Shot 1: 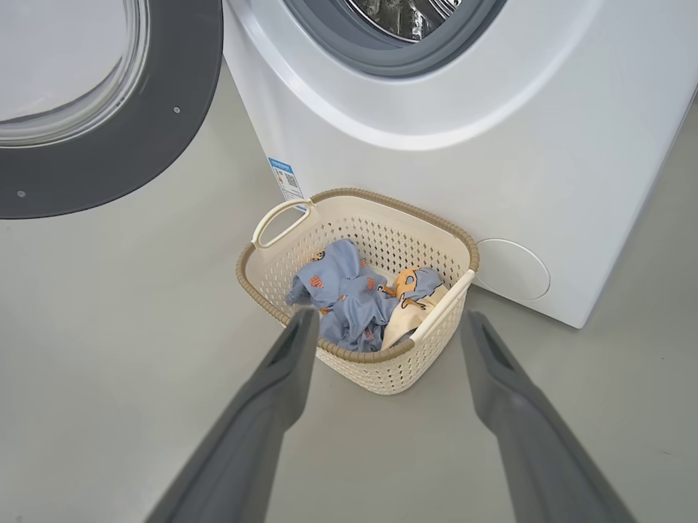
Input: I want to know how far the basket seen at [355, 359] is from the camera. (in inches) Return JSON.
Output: {"result_in": 13.3}
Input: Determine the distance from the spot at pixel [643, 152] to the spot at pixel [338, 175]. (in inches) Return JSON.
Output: {"result_in": 15.1}
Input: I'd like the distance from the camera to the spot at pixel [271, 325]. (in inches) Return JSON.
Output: {"result_in": 21.8}
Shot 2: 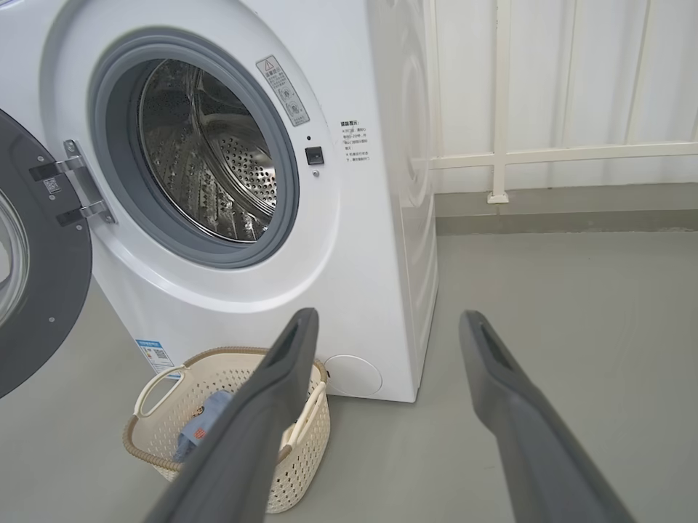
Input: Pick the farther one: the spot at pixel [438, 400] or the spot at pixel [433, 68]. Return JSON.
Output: {"result": "spot at pixel [433, 68]"}
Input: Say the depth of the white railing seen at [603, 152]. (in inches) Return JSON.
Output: {"result_in": 39.0}
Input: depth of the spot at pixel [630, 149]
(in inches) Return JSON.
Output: {"result_in": 38.0}
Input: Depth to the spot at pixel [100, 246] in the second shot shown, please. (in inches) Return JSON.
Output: {"result_in": 25.0}
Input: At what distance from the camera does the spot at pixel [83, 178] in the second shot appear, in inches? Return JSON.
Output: {"result_in": 22.1}
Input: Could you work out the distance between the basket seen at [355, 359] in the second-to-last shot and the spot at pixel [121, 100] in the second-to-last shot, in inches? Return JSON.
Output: {"result_in": 15.4}
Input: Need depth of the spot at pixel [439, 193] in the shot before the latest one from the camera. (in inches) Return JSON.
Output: {"result_in": 16.9}
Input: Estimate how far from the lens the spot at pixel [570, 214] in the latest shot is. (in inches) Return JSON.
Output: {"result_in": 40.8}
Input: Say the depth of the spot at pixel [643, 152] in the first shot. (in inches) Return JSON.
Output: {"result_in": 9.9}
